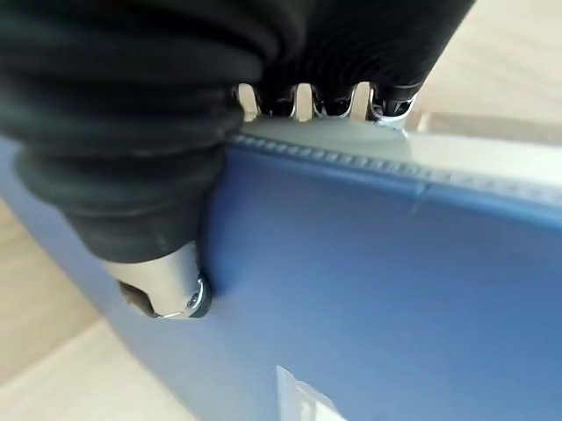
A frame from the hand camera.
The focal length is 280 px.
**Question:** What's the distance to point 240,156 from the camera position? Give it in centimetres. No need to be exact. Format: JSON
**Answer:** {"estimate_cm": 8}

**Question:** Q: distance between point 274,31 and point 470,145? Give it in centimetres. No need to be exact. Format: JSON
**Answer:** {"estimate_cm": 5}

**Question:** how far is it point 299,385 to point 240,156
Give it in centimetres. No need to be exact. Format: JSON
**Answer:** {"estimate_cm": 9}

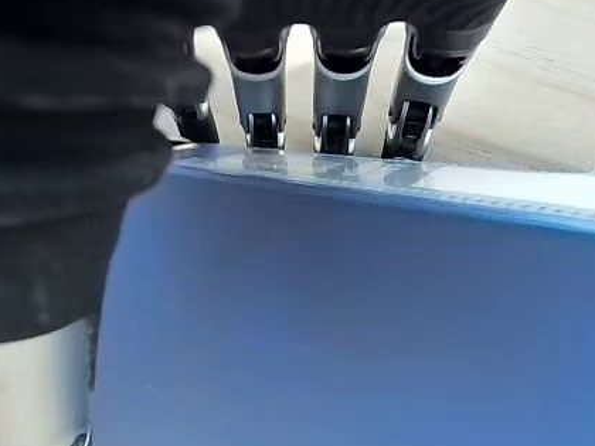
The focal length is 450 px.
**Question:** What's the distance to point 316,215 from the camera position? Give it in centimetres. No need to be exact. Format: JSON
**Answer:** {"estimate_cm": 10}

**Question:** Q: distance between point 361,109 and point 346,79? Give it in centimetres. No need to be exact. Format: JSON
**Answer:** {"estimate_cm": 2}

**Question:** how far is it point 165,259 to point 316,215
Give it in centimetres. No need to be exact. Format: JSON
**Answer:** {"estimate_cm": 5}

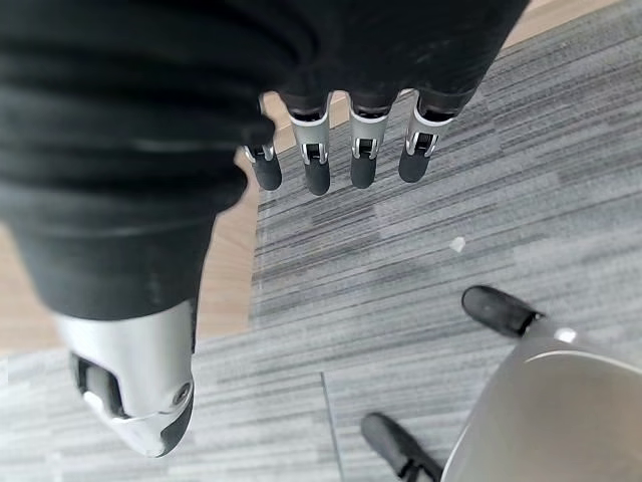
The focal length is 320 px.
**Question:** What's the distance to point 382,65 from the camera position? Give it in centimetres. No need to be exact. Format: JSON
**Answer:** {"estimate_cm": 7}

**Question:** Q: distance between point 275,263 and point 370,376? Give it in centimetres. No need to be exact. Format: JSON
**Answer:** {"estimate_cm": 31}

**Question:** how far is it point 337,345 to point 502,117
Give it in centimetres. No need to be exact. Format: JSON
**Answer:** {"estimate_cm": 52}

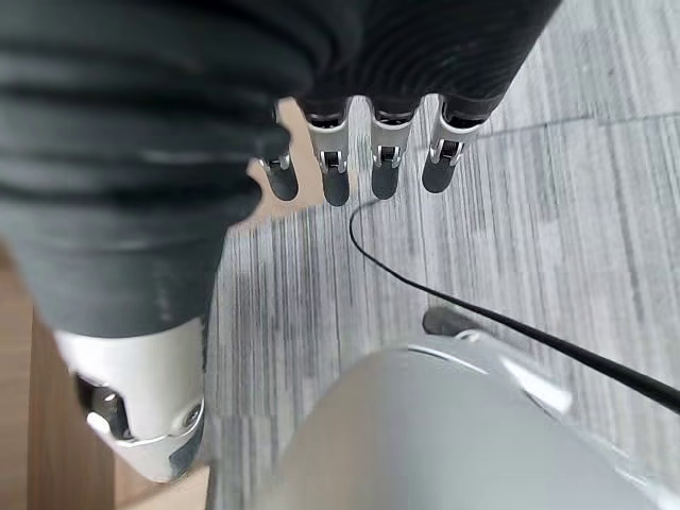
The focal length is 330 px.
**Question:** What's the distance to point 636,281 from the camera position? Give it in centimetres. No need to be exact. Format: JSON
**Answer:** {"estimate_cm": 51}

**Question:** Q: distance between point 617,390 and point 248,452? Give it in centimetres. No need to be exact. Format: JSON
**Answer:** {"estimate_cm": 63}

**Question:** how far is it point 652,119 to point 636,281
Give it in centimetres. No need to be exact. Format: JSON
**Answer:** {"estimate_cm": 27}

